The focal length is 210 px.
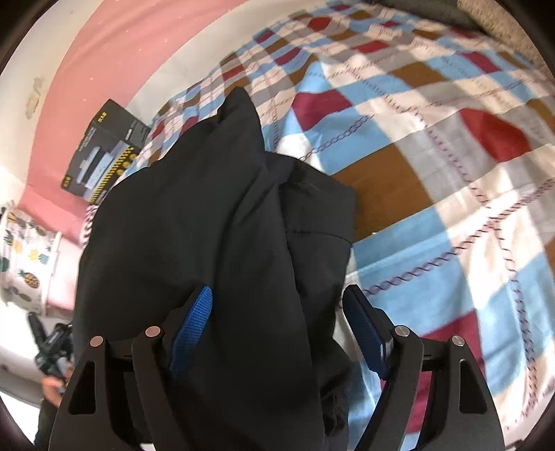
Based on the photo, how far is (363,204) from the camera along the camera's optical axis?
149 millimetres

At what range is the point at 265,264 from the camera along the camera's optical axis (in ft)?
0.373

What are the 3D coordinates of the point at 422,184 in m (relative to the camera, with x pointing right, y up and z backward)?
(0.104, 0.035, -0.123)

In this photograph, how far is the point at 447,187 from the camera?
110 millimetres

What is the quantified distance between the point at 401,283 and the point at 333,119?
17.5 centimetres

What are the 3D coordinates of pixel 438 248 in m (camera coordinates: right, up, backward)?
(0.103, -0.010, -0.106)

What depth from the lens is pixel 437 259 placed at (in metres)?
0.105

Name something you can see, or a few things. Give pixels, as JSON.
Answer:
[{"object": "pineapple-print pillow", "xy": [20, 250]}]

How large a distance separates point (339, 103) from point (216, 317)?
0.244m

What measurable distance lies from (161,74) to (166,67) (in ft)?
0.113

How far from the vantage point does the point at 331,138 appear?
0.188m

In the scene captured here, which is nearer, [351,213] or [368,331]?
[368,331]

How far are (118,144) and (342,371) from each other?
2.693 feet

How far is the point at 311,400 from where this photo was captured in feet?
0.259

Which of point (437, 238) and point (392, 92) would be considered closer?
point (437, 238)

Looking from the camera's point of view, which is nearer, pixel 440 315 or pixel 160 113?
pixel 440 315

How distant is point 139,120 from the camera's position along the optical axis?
24.93 inches

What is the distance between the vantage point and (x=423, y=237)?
0.113 meters
